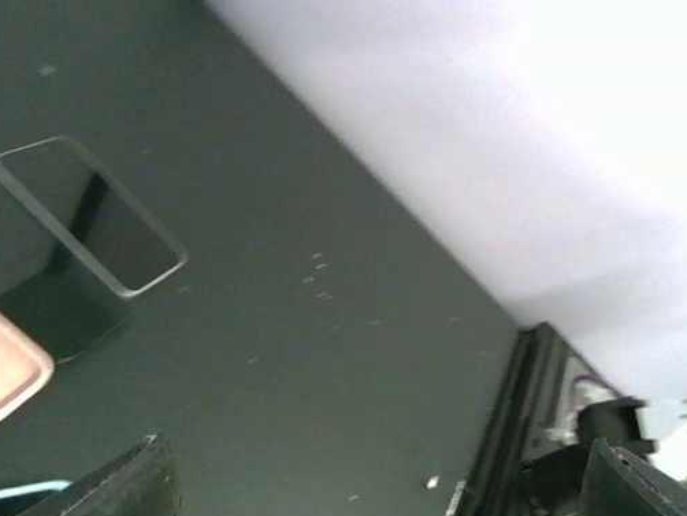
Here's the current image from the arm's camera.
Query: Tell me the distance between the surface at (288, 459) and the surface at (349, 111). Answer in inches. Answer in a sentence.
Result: The Euclidean distance from the surface at (288, 459) to the surface at (349, 111) measures 20.3 in.
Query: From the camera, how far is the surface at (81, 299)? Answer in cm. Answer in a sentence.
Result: The range from the camera to the surface at (81, 299) is 40.1 cm.
